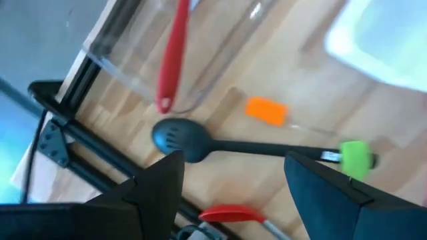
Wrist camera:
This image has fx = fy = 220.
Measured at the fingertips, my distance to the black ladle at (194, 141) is 219 mm.
